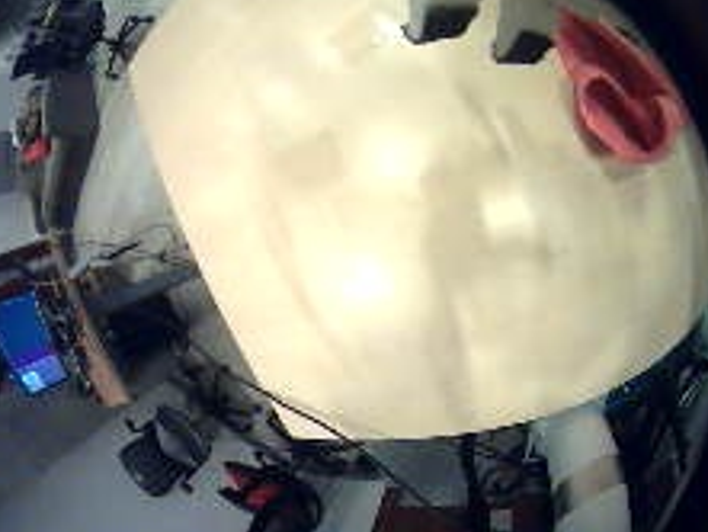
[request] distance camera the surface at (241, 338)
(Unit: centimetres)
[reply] About 31 cm.
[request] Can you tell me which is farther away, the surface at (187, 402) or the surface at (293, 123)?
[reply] The surface at (187, 402).
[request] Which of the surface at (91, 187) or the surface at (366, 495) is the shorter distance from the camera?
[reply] The surface at (366, 495).
